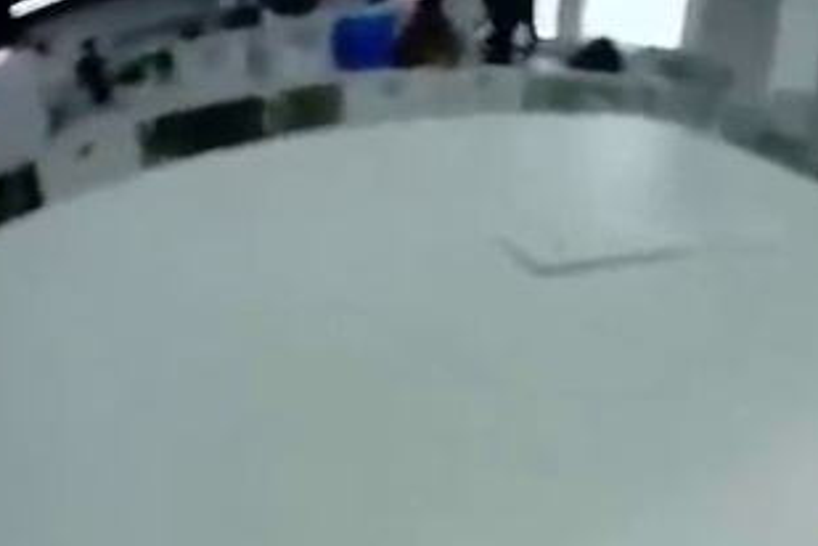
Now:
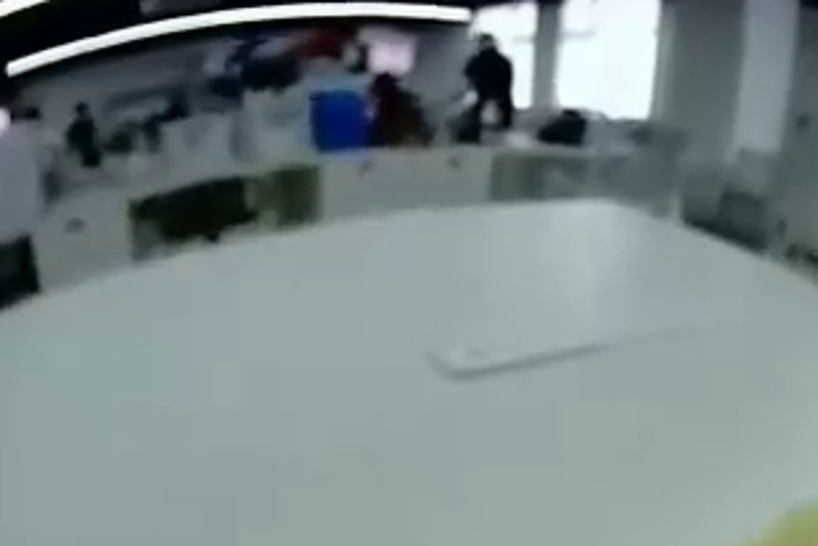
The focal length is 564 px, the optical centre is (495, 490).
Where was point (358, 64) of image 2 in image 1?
out of view
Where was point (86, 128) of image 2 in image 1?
[94, 63]
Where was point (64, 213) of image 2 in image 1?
[71, 138]
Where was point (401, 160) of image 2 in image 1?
[425, 80]
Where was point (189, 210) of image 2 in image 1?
[202, 134]
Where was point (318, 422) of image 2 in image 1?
[357, 316]
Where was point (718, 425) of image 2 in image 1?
out of view
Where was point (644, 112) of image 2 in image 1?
[676, 48]
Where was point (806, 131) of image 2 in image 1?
out of view
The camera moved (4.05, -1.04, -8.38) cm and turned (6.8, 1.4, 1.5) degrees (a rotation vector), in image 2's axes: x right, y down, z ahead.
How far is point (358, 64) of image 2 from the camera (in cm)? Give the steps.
In image 1: out of view, so can't triangulate
Depth by eye ≈ 395.0 cm
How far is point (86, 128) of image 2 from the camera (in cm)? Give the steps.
In image 1: (94, 63)
Lens distortion: too large to triangulate
Depth by eye ≈ 405.9 cm
